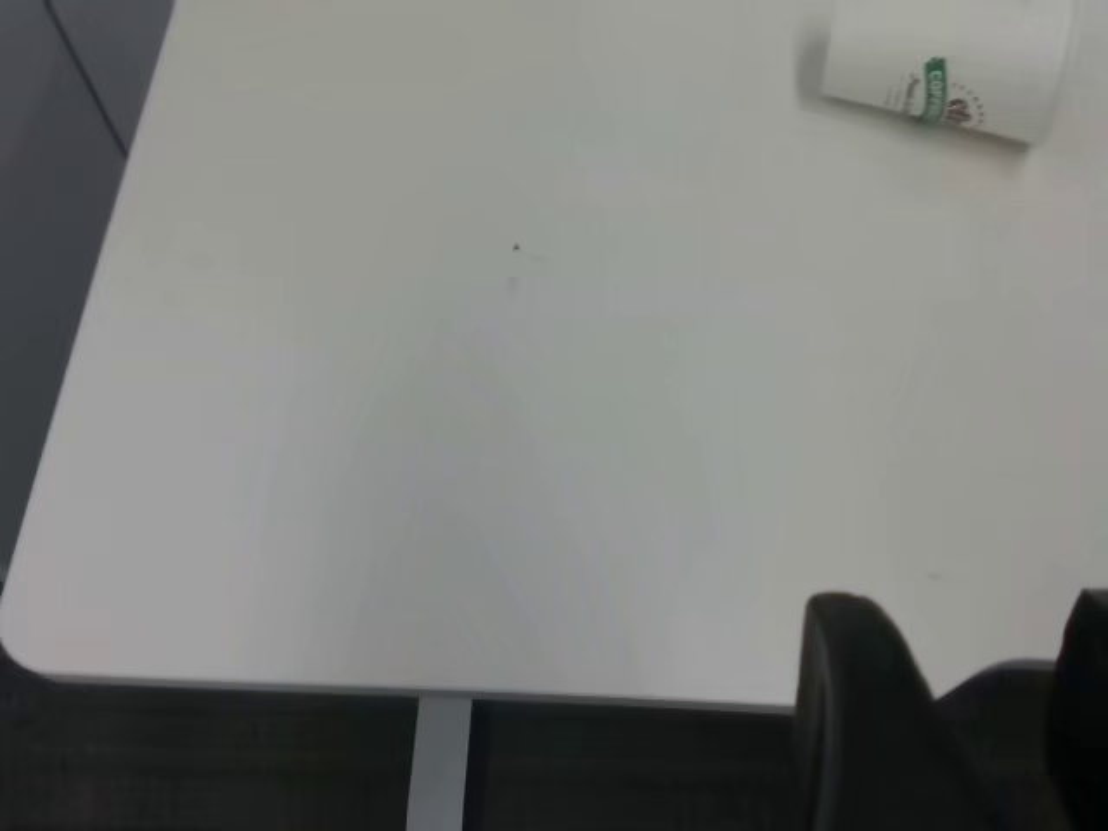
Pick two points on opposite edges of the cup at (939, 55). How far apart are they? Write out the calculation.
Real span ~ 11.8 cm
Opposite edges: (830, 40), (1063, 73)
Apparent span = sqrt((1063 - 830)**2 + (73 - 40)**2) = 235 px
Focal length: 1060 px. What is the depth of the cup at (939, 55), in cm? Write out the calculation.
Distance = focal length * real span / apparent span = 1060 * 11.8 / 235 = 53.2 cm
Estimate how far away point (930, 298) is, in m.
0.549
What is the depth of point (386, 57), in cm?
61.9
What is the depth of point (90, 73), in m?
1.060
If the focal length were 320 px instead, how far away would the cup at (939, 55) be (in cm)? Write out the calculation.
Distance = focal length * real span / apparent span = 320 * 11.8 / 235 = 16.1 cm
